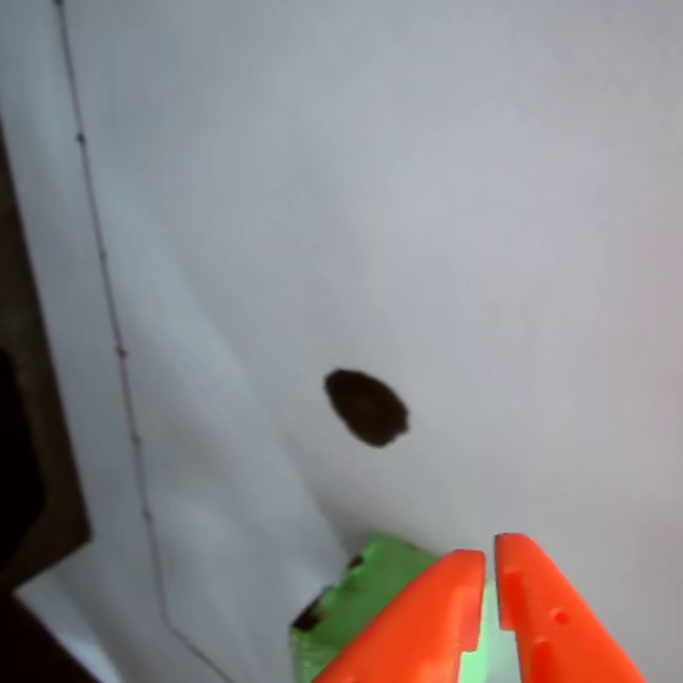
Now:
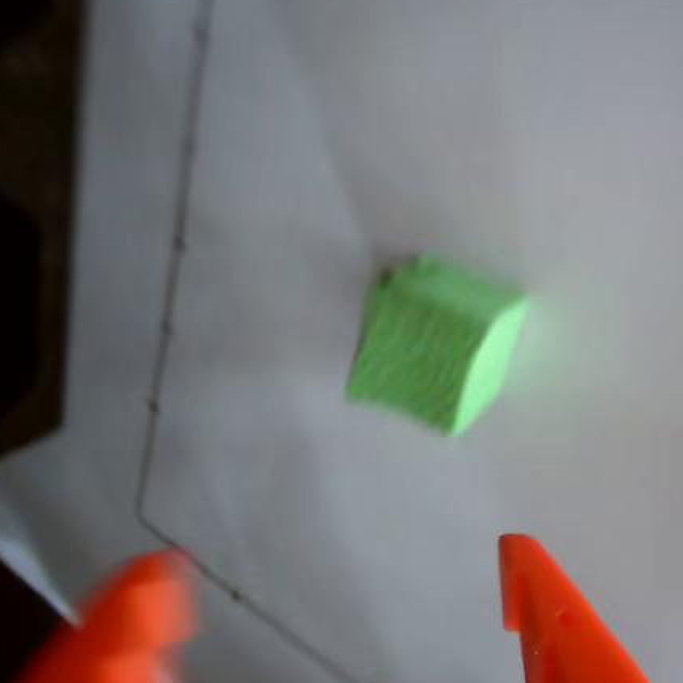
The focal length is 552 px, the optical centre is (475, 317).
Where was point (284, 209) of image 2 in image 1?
[195, 312]
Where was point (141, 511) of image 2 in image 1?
[168, 618]
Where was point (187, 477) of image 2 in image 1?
[193, 587]
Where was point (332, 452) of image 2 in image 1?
[299, 565]
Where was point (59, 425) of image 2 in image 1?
[86, 537]
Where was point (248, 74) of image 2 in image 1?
[133, 177]
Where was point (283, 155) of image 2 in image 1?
[180, 256]
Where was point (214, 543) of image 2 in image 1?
[231, 652]
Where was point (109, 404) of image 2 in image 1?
[116, 517]
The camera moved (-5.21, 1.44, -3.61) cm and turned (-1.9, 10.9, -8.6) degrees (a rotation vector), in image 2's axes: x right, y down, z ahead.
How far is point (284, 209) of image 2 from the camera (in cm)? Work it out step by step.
Match in image 1: (195, 312)
Lens distortion: small
Corrected for the turn = (195, 312) rotated by (1.9, -10.9, 8.6) degrees = (53, 236)
Disparity in x = 53 − 284 = -231 px
Pixels from centre = 53 − 475 = -422 px
Depth = (focal length × move right − pixels from centre × move ahead) ÷ disparity = (552 × (-5.21) − (-422) × (-3.61)) ÷ (-231) = (-2875.92 − 1523.42) ÷ (-231) = -4399.34 ÷ (-231) = 19.0 cm
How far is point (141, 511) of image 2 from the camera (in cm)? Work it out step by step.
Match in image 1: (168, 618)
Lens distortion: small
Corrected for the turn = (168, 618) rotated by (1.9, -10.9, 8.6) degrees = (-29, 573)
Disparity in x = -29 − 141 = -170 px
Pixels from centre = -29 − 475 = -504 px
Depth = (focal length × move right − pixels from centre × move ahead) ÷ disparity = (552 × (-5.21) − (-504) × (-3.61)) ÷ (-170) = (-2875.92 − 1819.44) ÷ (-170) = -4695.36 ÷ (-170) = 27.6 cm
